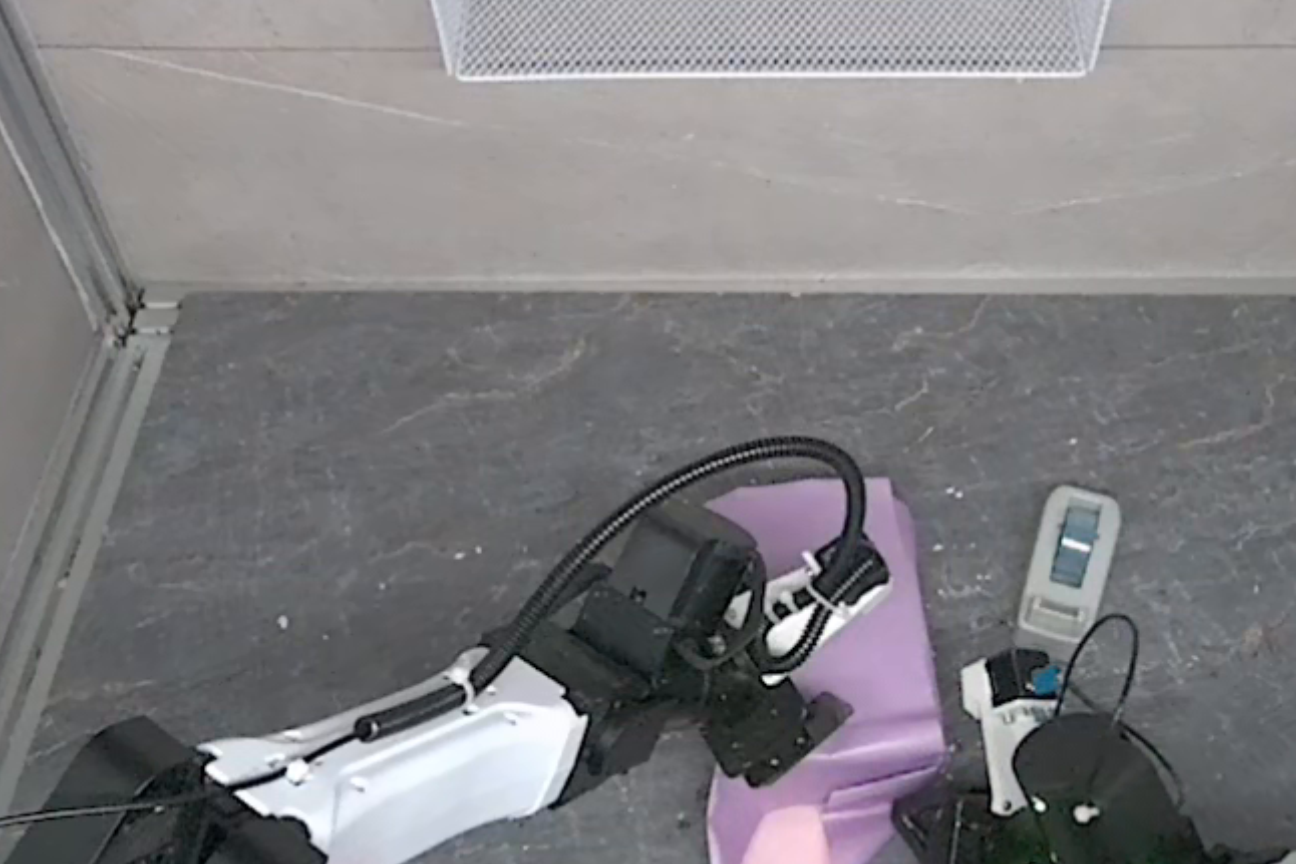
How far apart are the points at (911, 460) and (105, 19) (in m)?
0.68
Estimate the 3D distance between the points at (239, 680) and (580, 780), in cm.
43.5
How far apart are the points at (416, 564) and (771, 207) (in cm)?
40.5
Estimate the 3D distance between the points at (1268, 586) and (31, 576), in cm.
92.0
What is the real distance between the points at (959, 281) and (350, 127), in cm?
51.7
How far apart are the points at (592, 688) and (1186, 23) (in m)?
0.69
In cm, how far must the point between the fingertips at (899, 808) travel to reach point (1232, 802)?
22.2
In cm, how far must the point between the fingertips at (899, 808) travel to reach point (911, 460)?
29.7
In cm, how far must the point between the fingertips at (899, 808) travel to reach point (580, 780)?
31.6
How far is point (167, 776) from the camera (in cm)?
48.6
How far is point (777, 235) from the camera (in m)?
1.22
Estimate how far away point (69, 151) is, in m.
1.14
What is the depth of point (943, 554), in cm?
106.4
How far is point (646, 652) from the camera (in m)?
0.71
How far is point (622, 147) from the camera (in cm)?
115.8
